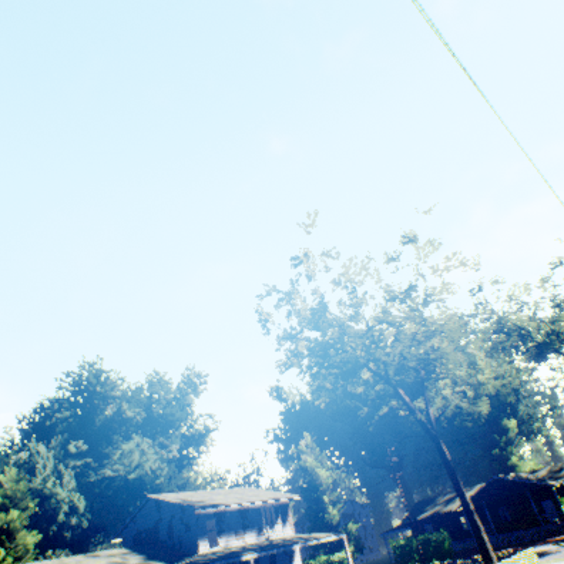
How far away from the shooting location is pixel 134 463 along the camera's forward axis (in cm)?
4352

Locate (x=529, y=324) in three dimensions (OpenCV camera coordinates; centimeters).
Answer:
(2917, 559, 5467)

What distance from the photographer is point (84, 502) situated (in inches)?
1671

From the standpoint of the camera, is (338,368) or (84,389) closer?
(338,368)

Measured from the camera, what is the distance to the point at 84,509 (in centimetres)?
4652

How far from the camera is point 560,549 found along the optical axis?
3466 cm

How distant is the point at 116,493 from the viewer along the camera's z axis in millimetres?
45026

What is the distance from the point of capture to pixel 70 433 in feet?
170

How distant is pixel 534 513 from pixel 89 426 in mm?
51840

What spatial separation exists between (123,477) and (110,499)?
3.88 meters

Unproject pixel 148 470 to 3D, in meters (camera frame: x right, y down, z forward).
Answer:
(-13.03, 18.84, 43.07)

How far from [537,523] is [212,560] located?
141 ft

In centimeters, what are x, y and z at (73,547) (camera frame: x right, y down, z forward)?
(-2328, 3005, 4847)

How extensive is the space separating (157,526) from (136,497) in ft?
45.0

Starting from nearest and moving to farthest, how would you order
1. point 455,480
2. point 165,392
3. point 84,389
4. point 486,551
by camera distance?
1. point 486,551
2. point 455,480
3. point 84,389
4. point 165,392

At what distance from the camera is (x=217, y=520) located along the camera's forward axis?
32987 millimetres

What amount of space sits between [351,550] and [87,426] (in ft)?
121

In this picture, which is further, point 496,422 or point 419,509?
point 496,422

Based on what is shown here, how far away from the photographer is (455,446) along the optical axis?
239 ft

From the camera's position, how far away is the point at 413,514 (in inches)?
2382

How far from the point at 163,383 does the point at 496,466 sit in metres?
54.3

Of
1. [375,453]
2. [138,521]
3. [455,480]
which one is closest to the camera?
[455,480]

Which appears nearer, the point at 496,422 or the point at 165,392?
the point at 165,392
